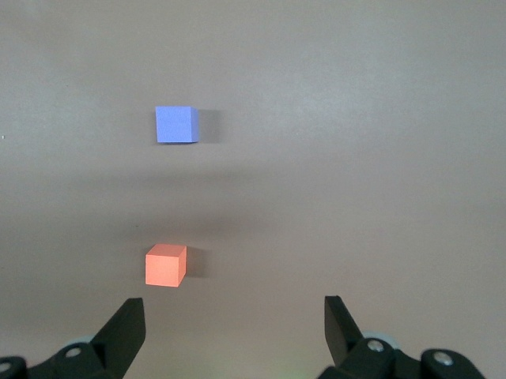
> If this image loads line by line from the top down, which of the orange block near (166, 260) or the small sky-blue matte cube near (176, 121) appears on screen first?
the small sky-blue matte cube
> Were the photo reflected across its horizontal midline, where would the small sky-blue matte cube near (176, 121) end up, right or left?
left
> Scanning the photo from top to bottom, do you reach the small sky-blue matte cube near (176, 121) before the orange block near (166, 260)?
yes
